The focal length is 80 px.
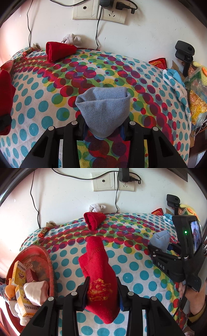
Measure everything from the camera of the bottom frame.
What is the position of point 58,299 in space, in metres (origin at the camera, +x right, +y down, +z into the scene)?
(-0.047, 0.045, 0.068)

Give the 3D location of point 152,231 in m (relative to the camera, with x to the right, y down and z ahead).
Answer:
(0.190, -0.099, 0.247)

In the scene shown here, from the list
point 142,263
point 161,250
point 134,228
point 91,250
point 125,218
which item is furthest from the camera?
point 125,218

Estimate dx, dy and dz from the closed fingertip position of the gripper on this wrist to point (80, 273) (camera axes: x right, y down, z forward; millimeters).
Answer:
(-51, 3, 49)

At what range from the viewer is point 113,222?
279 millimetres

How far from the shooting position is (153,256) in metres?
0.142

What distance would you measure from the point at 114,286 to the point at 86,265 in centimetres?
5.4

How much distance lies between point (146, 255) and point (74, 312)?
0.209 meters

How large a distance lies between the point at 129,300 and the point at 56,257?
0.719 ft

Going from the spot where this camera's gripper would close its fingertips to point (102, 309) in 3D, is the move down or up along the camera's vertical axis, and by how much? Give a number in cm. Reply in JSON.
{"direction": "down", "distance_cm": 1.8}

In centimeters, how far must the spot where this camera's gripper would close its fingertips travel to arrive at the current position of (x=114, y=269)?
5.7

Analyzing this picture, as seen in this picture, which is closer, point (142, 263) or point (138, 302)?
point (138, 302)

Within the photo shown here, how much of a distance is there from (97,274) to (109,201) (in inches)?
12.41

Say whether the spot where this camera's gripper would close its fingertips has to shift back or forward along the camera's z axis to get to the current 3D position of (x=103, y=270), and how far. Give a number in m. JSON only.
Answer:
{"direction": "back", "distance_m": 0.041}

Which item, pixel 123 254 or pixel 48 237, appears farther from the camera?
pixel 48 237

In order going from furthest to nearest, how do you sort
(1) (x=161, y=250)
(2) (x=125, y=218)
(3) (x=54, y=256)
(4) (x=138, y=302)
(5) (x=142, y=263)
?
(2) (x=125, y=218) > (3) (x=54, y=256) > (5) (x=142, y=263) > (1) (x=161, y=250) > (4) (x=138, y=302)

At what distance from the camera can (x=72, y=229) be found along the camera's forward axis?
276 mm

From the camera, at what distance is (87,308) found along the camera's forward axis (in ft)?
0.248

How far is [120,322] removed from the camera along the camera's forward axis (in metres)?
0.114

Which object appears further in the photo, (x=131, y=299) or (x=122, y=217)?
(x=122, y=217)

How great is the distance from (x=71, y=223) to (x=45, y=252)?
186 mm

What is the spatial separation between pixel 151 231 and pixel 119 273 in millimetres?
216

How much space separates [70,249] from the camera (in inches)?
8.77

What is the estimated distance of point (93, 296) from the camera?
7.4cm

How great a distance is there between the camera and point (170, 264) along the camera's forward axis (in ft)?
0.330

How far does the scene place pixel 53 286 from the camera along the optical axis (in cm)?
12.7

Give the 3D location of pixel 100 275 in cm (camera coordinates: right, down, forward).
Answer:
(-0.1, 2.0, 8.6)
